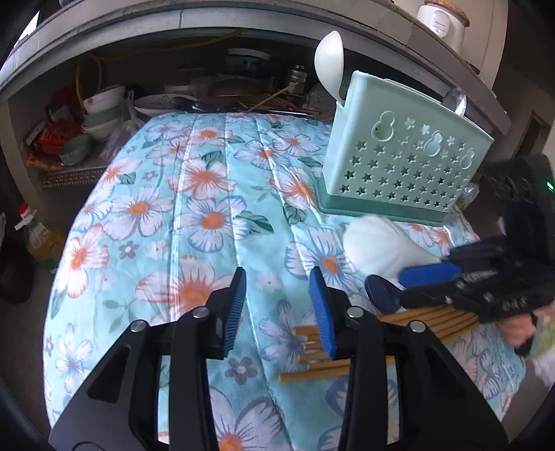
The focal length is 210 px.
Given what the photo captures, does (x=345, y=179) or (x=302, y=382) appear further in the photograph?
(x=345, y=179)

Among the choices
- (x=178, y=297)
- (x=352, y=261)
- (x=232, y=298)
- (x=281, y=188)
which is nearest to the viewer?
(x=232, y=298)

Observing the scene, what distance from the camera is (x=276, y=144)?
0.280m

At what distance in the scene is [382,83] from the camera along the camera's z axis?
4.75 inches

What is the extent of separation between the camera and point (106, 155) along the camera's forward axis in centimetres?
39.4

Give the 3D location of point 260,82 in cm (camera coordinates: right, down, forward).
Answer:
(-6.0, -46.1, 60.0)

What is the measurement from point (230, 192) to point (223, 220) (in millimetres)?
37

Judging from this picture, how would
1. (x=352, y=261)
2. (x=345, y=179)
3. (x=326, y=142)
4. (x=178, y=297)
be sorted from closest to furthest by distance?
(x=178, y=297), (x=352, y=261), (x=345, y=179), (x=326, y=142)

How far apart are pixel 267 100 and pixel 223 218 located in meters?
0.421

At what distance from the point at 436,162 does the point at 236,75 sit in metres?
0.659

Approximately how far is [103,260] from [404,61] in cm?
54.7

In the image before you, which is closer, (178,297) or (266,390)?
(266,390)

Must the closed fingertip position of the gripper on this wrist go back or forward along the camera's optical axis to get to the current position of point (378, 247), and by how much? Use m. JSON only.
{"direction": "forward", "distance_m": 0.049}

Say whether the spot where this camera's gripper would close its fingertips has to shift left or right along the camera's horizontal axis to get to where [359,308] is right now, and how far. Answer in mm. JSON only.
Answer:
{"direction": "right", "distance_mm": 34}

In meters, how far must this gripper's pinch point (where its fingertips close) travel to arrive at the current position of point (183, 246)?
0.076

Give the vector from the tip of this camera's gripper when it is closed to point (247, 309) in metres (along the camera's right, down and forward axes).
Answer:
(-0.020, 0.023, 0.000)

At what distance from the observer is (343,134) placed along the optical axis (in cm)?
16.5

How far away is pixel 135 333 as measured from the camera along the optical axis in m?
0.056

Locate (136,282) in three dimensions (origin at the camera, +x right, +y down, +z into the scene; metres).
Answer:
(-0.096, 0.042, 0.117)

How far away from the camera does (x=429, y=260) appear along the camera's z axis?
182 mm

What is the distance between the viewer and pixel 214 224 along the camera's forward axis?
0.564ft

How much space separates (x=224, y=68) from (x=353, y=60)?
41.6cm

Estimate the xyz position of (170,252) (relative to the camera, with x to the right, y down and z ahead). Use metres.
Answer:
(-0.081, 0.023, 0.143)

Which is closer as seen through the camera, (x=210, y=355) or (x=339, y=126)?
(x=210, y=355)

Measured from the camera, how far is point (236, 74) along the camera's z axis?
0.576 meters

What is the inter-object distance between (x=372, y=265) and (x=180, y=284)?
0.504 feet

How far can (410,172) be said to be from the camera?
181 mm
